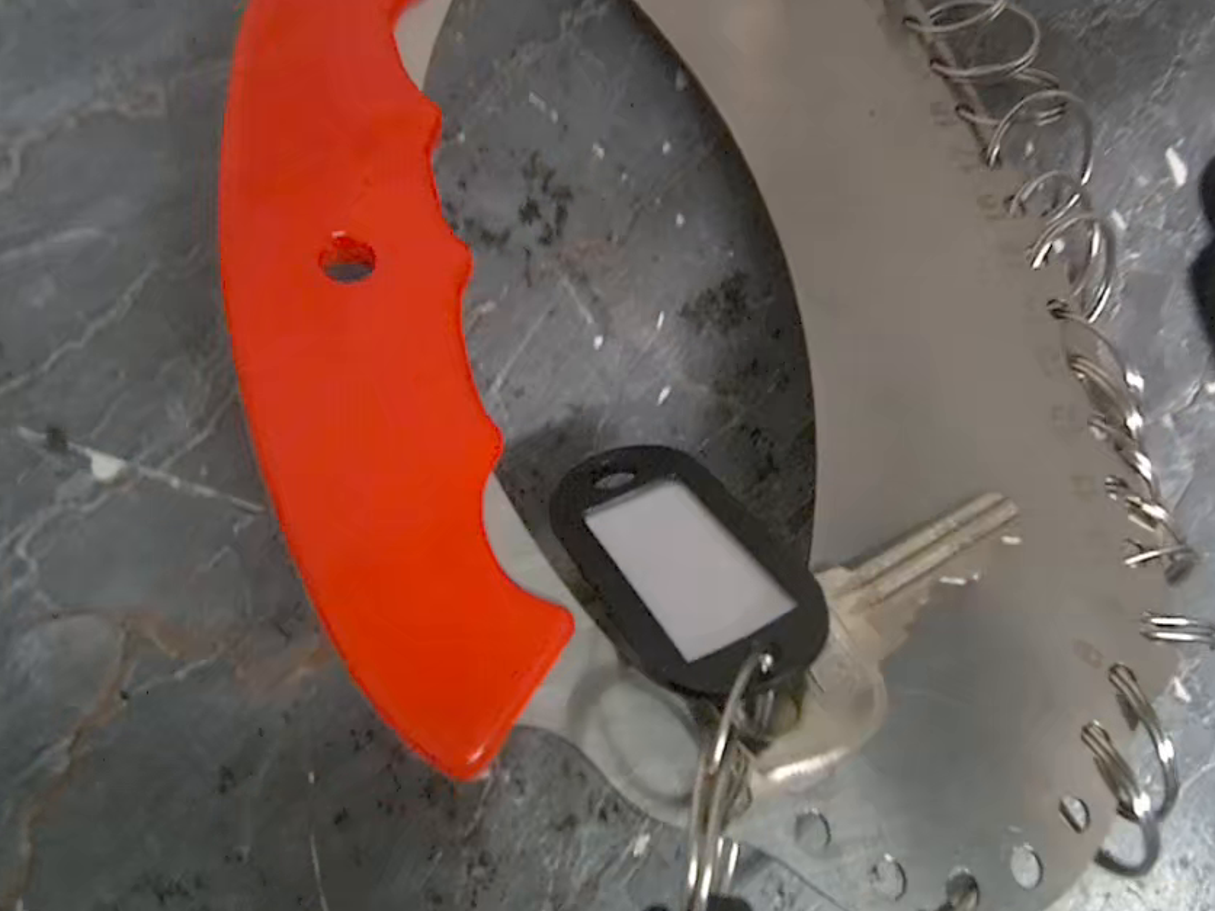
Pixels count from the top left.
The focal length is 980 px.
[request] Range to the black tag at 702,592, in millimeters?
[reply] roughly 140 millimeters
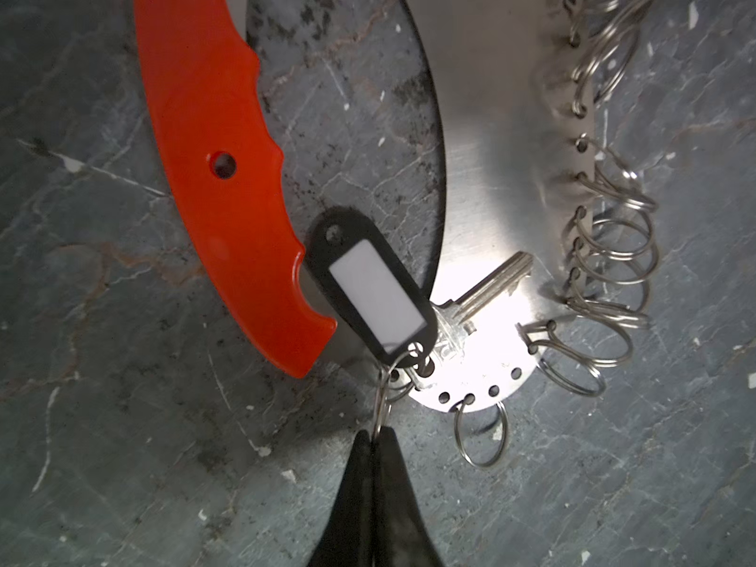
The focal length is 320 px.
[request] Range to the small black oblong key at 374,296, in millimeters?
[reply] roughly 99 millimeters
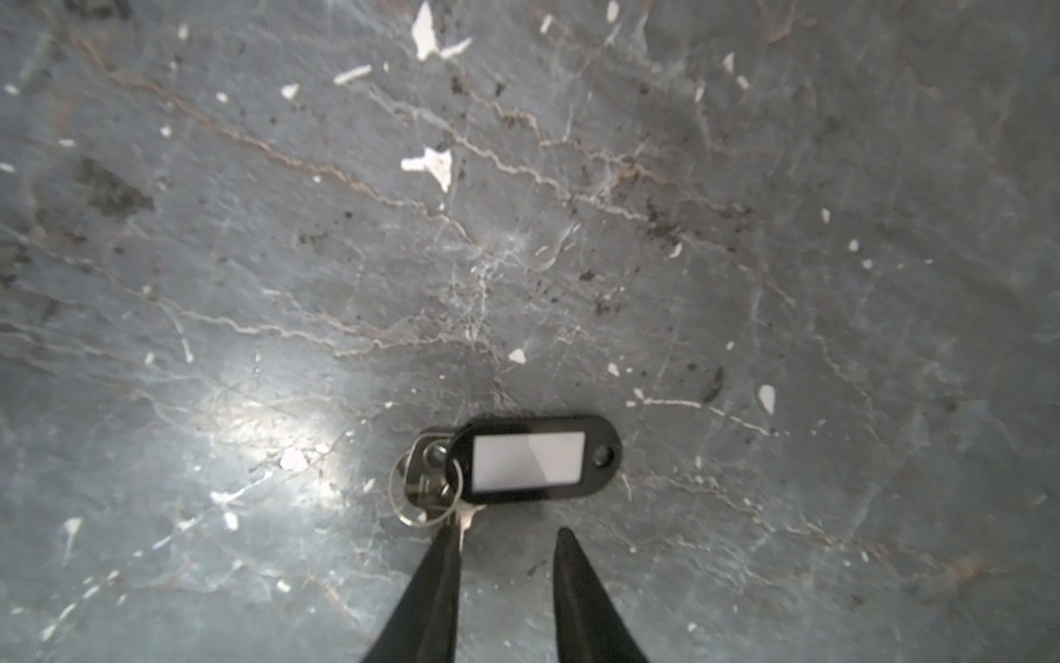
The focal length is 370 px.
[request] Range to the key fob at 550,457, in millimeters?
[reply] roughly 100 millimeters
